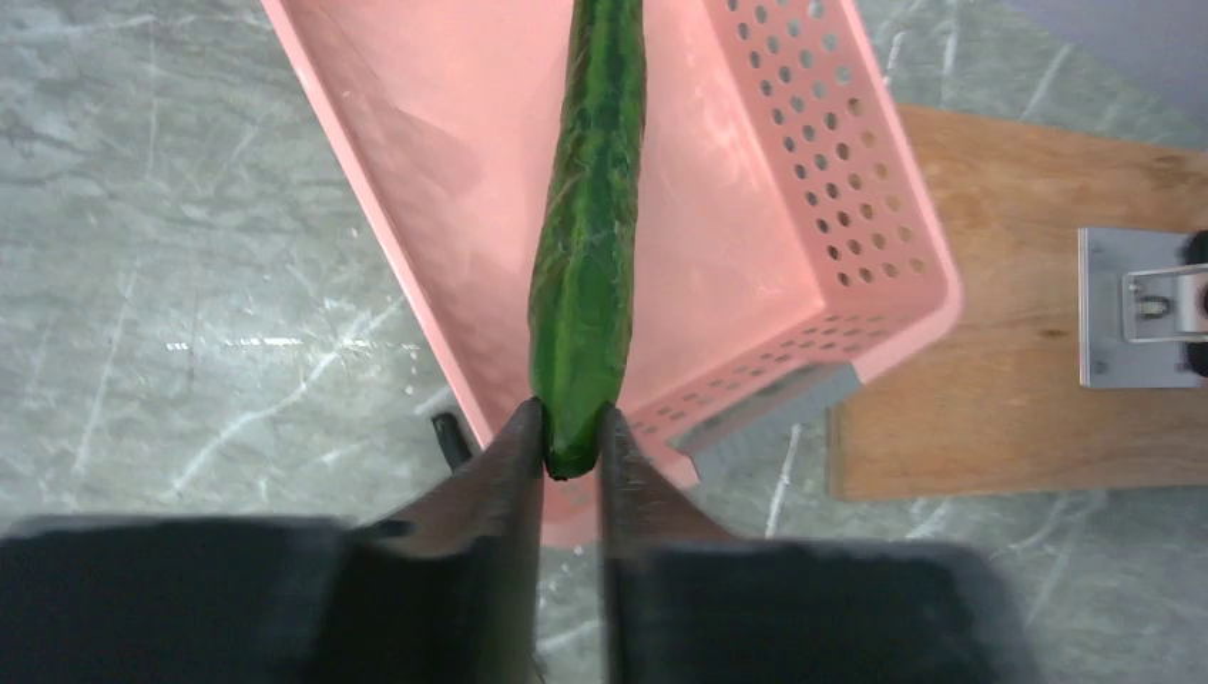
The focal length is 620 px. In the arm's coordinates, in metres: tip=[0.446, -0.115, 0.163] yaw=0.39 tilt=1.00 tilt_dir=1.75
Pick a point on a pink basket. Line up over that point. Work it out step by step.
Pink basket: pixel (413, 157)
Spot straight below the gripper: (577, 417)
Offset right in the image ≈ -0.040 m
Offset up in the image ≈ 0.111 m
Image right, in the arm's axes = (cos(yaw), sin(yaw)) = (cos(0.39), sin(0.39)) = (0.925, 0.380)
Image up, in the arm's axes = (-sin(yaw), cos(yaw)) = (-0.380, 0.925)
Move = offset right * image right + offset up * image up = -0.040 * (0.925, 0.380) + 0.111 * (-0.380, 0.925) = (-0.079, 0.087) m
New position = tip + move = (0.446, -0.115) + (-0.079, 0.087) = (0.367, -0.028) m
Distance to move = sqrt((-0.079)^2 + 0.087^2) = 0.118 m
Lined up before the move (within 0.02 m)? 0.118 >= 0.02, so no
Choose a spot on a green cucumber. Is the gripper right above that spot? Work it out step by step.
Green cucumber: pixel (591, 228)
Spot straight below the gripper: (577, 417)
Offset right in the image ≈ 0.003 m
Offset up in the image ≈ 0.047 m
Image right, in the arm's axes = (cos(yaw), sin(yaw)) = (cos(0.39), sin(0.39)) = (0.925, 0.380)
Image up, in the arm's axes = (-sin(yaw), cos(yaw)) = (-0.380, 0.925)
Move = offset right * image right + offset up * image up = 0.003 * (0.925, 0.380) + 0.047 * (-0.380, 0.925) = (-0.015, 0.045) m
New position = tip + move = (0.446, -0.115) + (-0.015, 0.045) = (0.431, -0.070) m
Distance to move = sqrt((-0.015)^2 + 0.045^2) = 0.047 m
Lined up (within 0.02 m)? 0.047 >= 0.02, so no
